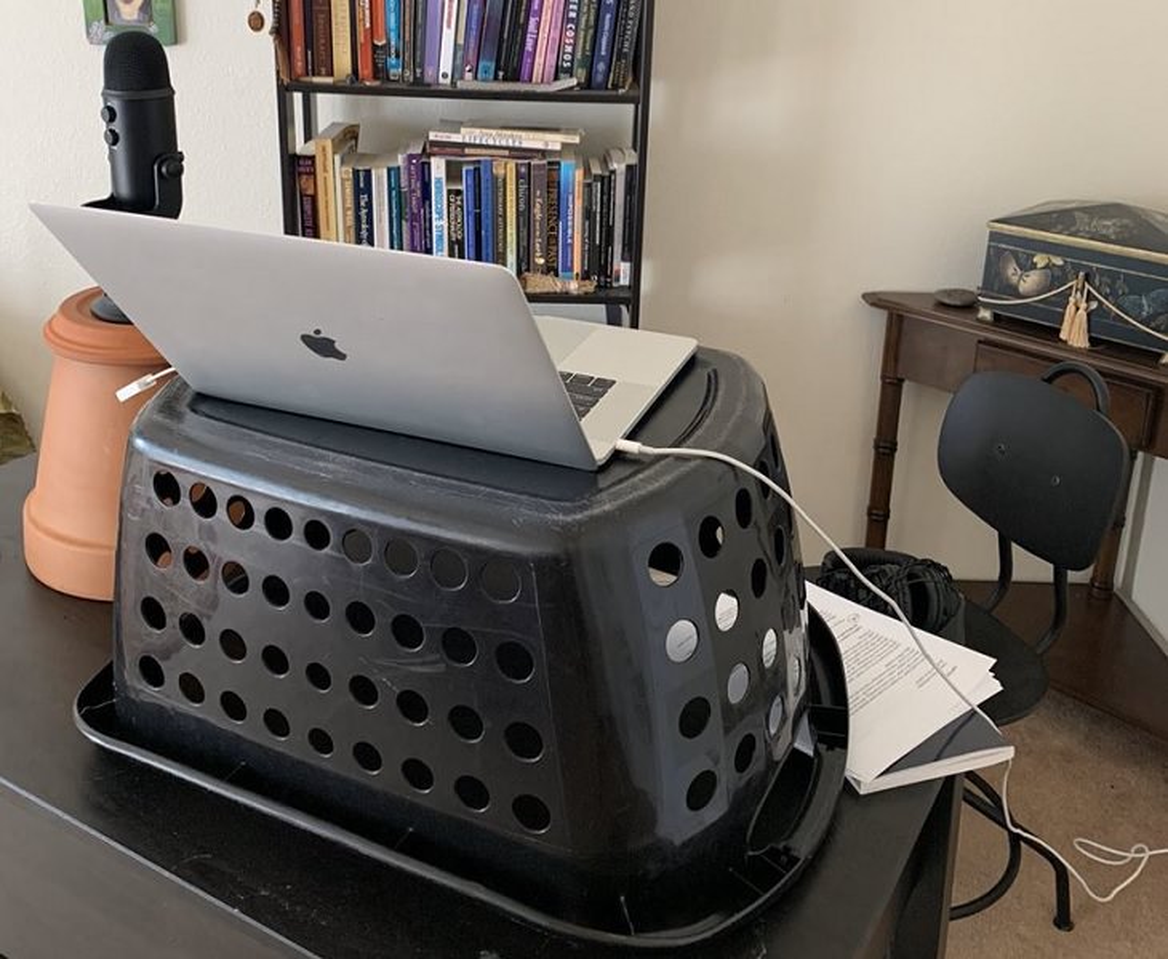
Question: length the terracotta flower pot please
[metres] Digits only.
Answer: 0.26

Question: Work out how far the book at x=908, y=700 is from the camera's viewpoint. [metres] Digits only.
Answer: 1.63

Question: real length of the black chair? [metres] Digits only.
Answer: 0.69

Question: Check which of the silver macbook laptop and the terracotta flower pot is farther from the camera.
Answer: terracotta flower pot

